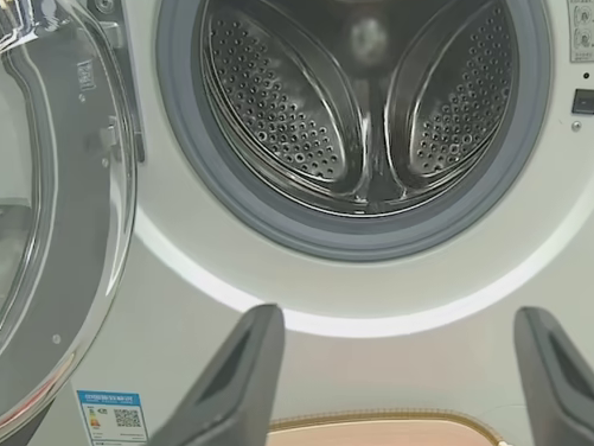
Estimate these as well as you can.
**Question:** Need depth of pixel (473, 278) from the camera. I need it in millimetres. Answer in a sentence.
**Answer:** The estimated depth of pixel (473, 278) from the camera is 497 millimetres.

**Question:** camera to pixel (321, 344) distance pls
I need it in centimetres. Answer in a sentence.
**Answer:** Pixel (321, 344) has a depth from the camera of 53.3 centimetres.

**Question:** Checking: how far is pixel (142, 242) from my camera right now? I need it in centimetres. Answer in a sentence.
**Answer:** In this image, the depth of pixel (142, 242) is roughly 50.9 centimetres.

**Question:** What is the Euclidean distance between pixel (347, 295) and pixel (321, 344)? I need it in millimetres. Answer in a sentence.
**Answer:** The distance of pixel (347, 295) from pixel (321, 344) is about 54 millimetres.

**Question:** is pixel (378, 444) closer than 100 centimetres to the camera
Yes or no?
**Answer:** yes

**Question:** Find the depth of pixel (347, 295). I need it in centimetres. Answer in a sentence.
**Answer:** In camera coordinates, pixel (347, 295) has a depth of 51.8 centimetres.

